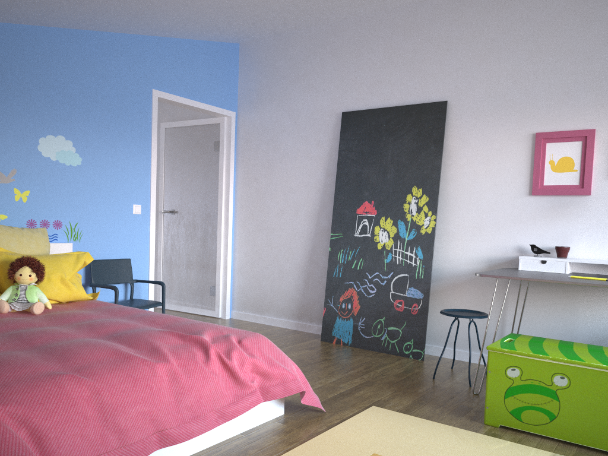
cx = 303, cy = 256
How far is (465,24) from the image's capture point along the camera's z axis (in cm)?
401

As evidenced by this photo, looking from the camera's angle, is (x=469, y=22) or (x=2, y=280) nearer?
(x=2, y=280)

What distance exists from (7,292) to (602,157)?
12.5 feet

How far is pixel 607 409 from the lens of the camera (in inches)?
95.5

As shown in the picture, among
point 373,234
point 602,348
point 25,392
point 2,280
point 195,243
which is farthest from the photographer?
point 195,243

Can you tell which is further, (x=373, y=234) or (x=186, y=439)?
(x=373, y=234)

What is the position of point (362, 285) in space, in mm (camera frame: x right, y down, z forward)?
(489, 237, 4397)

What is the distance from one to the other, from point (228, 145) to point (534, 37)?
2.94 m

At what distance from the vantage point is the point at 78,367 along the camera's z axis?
2006 millimetres

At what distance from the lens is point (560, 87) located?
3.64m

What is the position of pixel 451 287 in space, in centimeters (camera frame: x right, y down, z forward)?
(116, 24, 413)

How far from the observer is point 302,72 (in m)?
4.91

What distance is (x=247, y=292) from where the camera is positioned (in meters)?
5.39

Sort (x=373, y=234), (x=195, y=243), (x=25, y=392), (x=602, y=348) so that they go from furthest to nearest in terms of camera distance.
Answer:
(x=195, y=243), (x=373, y=234), (x=602, y=348), (x=25, y=392)

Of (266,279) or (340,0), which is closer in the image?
(340,0)

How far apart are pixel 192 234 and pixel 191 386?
3.61 meters

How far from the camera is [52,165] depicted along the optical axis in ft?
12.7

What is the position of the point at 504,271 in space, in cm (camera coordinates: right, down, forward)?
(132, 10, 346)

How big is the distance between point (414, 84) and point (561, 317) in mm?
2120

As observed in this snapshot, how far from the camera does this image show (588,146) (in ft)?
11.6

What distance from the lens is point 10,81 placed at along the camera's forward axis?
360 cm

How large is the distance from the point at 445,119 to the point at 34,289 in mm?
3109

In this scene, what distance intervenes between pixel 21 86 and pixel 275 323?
2.92m
